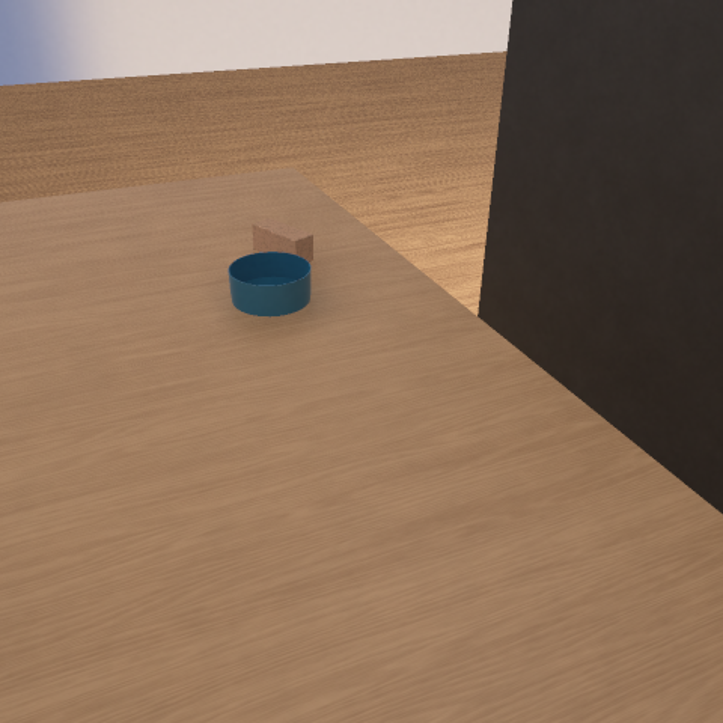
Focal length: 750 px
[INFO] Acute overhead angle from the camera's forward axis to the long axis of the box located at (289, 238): 48 degrees
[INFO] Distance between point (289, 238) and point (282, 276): 0.05 m
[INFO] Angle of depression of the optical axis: 31 degrees
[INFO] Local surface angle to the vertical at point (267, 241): 0 degrees
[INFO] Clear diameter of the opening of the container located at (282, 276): 0.07 m
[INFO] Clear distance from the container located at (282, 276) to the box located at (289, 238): 0.04 m
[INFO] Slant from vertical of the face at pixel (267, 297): 1 degree
